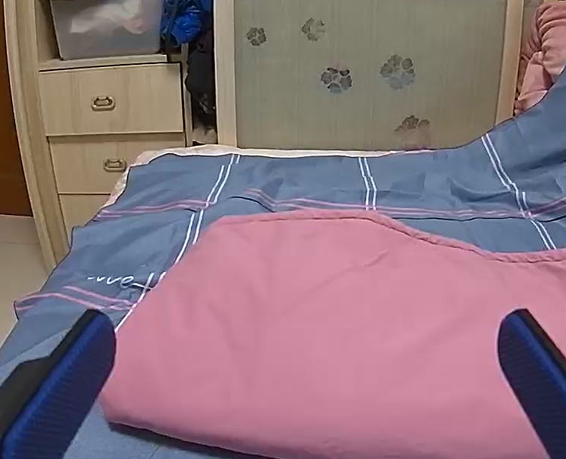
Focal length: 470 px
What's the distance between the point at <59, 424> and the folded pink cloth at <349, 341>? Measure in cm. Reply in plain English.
About 34.0 cm, straight-line.
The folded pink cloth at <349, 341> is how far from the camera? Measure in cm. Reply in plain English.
Close to 40.1 cm.
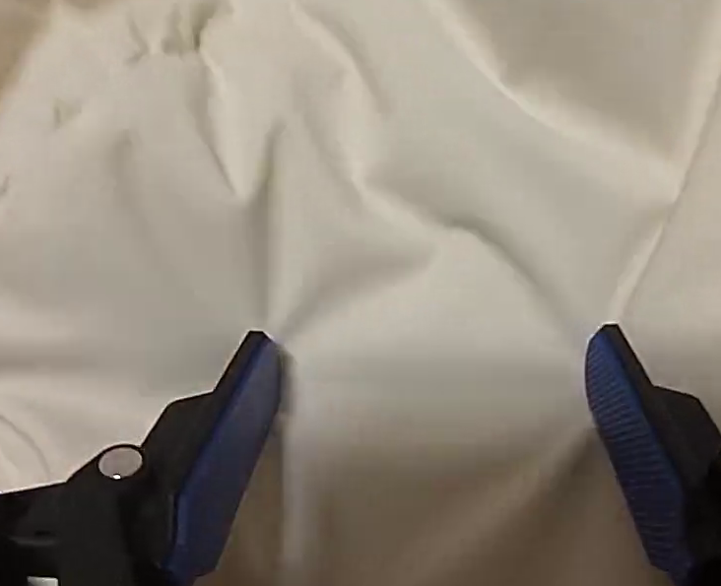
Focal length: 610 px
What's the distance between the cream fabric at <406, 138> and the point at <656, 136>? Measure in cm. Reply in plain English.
About 5.6 cm, straight-line.
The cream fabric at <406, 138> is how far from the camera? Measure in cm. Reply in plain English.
Close to 13.0 cm.
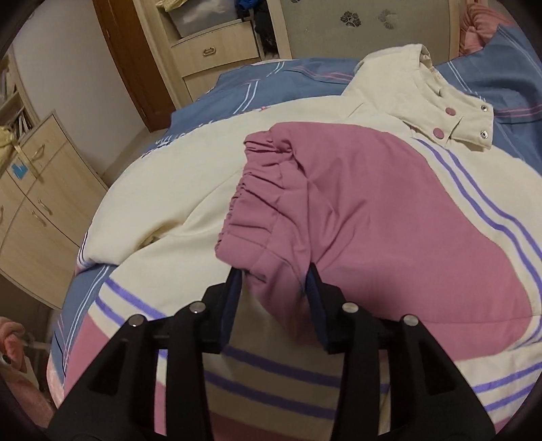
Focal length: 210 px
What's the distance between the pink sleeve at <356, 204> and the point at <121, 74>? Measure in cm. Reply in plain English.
About 208.9 cm, straight-line.
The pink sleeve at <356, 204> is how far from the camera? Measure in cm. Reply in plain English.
Close to 12.5 cm.
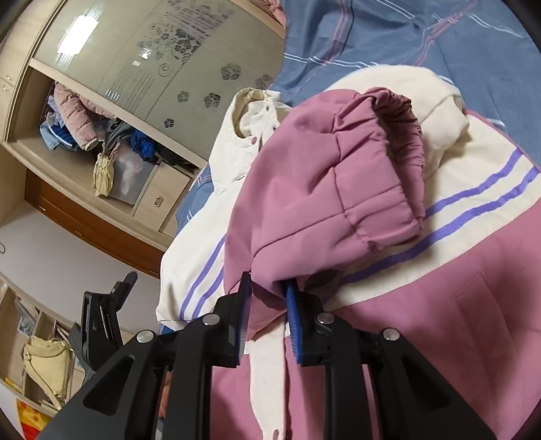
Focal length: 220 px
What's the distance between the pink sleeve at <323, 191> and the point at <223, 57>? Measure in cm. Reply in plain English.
About 101.8 cm, straight-line.
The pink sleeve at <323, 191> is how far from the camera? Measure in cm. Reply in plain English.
Close to 9.1 cm.
